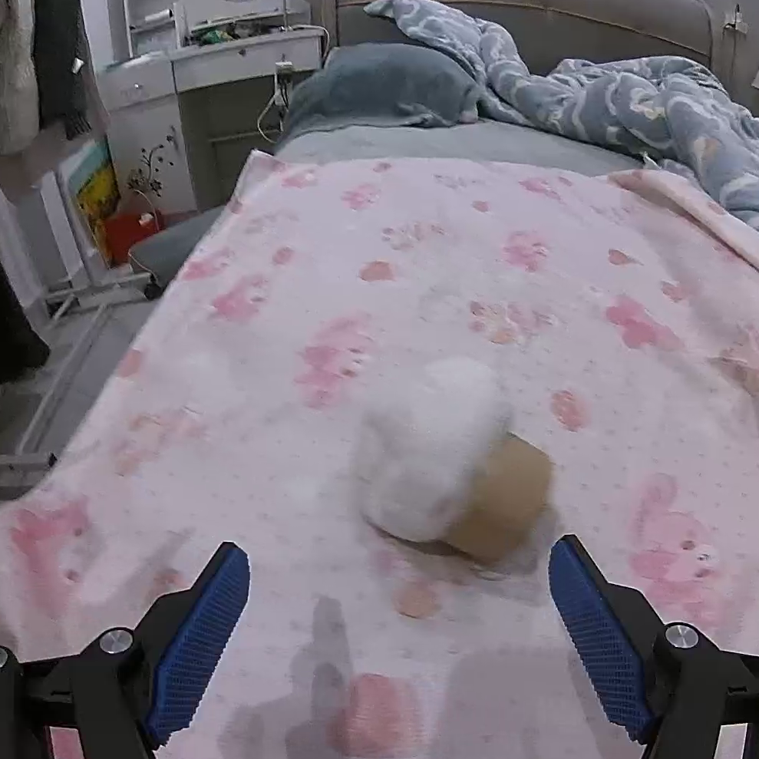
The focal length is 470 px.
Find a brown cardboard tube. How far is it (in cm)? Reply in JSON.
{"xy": [507, 502], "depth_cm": 13.7}
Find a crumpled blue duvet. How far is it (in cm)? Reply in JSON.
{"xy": [668, 107], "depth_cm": 49.0}
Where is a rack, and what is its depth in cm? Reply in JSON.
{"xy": [82, 298], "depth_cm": 114.4}
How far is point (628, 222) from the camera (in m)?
0.410
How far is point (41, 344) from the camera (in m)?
0.521
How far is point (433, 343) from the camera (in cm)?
26.3
